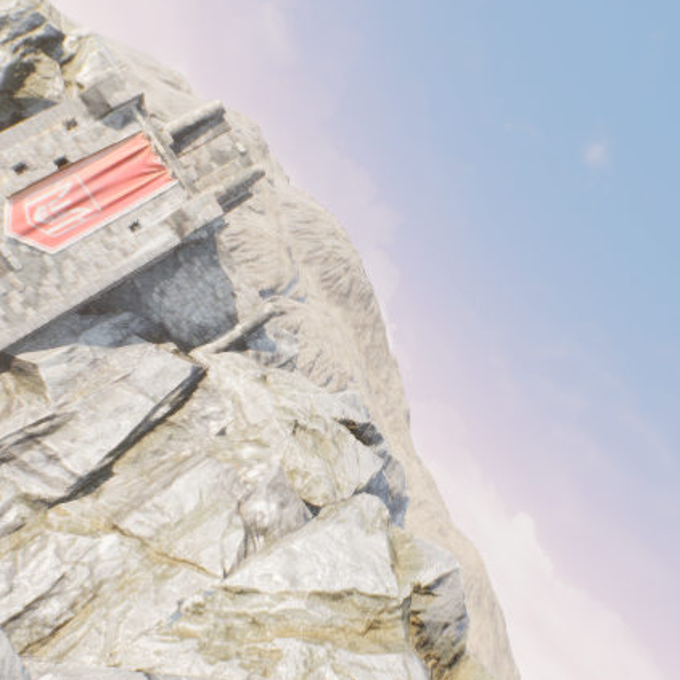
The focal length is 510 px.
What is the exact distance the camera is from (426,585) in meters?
22.5

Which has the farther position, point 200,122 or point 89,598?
point 200,122

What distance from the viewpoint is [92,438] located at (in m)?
26.7

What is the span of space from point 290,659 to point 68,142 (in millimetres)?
27352

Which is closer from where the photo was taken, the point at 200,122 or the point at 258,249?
the point at 200,122

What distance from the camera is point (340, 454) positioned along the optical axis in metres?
31.6

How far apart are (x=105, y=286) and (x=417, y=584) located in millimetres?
22256

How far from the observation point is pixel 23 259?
27691mm

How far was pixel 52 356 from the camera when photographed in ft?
92.2

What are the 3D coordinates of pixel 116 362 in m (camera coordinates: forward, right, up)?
(29.87, -12.74, -1.34)

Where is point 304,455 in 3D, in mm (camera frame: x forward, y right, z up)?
(29159, -2000, -6625)

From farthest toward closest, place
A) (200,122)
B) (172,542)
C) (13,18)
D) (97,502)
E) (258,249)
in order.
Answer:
(258,249) → (200,122) → (13,18) → (97,502) → (172,542)

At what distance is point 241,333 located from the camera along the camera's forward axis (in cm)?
3362

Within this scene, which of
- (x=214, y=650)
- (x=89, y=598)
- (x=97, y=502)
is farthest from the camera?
(x=97, y=502)

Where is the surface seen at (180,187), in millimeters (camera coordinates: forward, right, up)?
(30089, -9077, 8678)

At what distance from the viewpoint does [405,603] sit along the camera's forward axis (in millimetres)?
21808

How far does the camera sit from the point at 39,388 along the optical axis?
2737 centimetres

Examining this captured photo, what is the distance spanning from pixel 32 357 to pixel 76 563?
12.1m

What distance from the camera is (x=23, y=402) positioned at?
27.0m

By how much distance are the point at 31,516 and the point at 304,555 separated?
1299 centimetres

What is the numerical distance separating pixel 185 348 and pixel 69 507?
37.8 feet

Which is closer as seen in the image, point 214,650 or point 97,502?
point 214,650

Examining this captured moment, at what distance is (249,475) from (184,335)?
11.4 metres
